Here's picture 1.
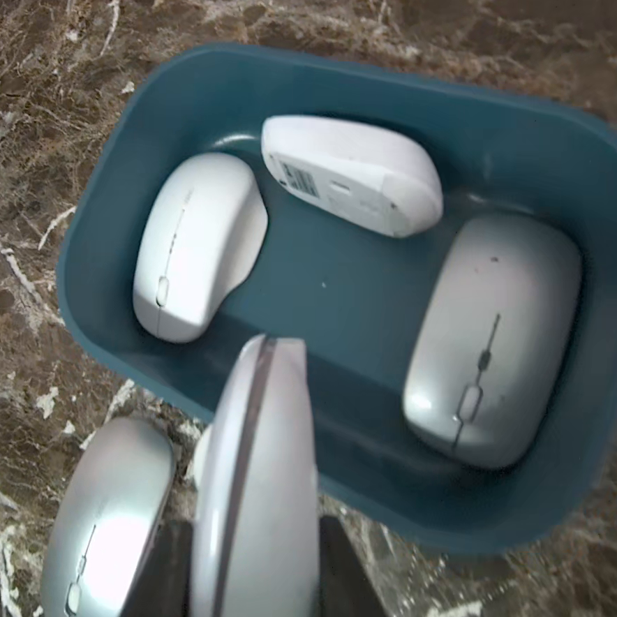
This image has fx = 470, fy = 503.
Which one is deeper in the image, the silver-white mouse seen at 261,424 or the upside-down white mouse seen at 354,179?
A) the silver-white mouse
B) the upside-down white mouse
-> B
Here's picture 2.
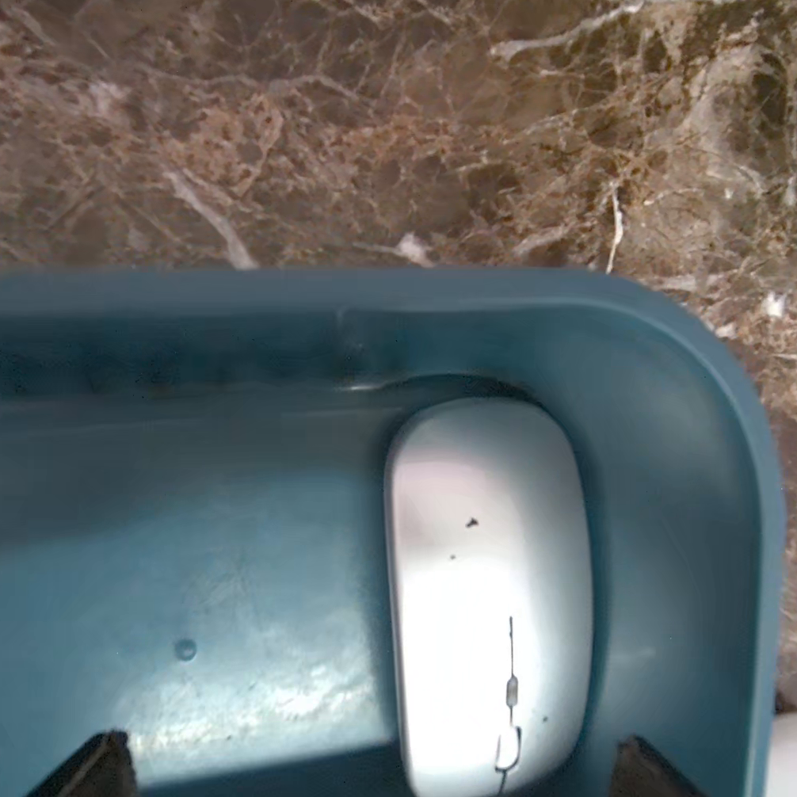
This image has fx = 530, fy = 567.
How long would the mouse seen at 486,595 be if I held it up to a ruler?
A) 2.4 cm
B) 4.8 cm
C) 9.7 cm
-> C
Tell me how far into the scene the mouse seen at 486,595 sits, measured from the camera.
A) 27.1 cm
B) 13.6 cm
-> B
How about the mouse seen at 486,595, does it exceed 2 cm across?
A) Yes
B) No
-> A
